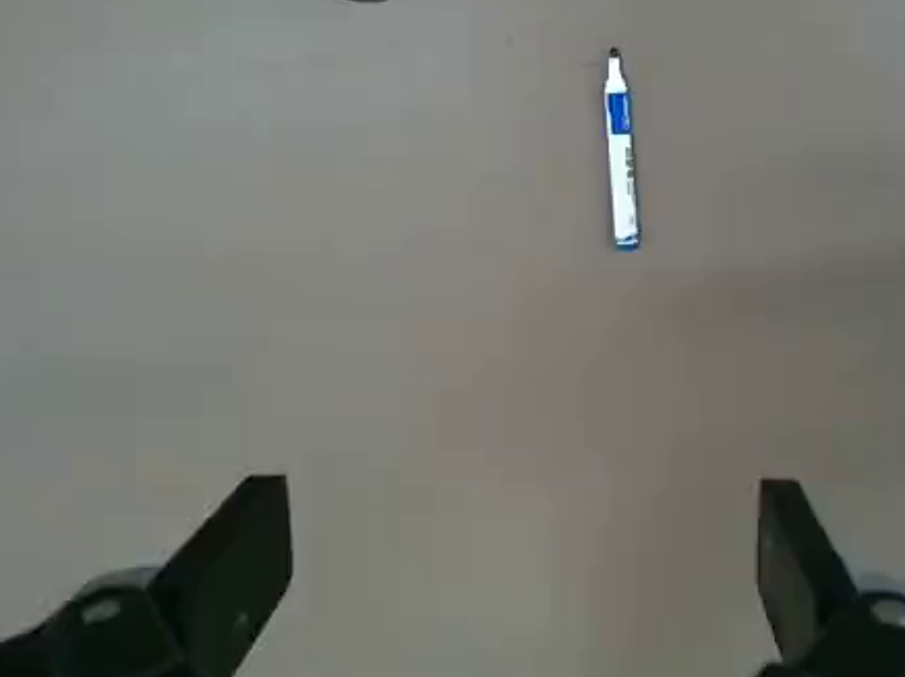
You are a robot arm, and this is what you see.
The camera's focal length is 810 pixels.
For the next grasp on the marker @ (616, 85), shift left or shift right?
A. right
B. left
A. right

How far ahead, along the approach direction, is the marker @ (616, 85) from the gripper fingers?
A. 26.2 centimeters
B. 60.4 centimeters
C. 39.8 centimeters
C. 39.8 centimeters

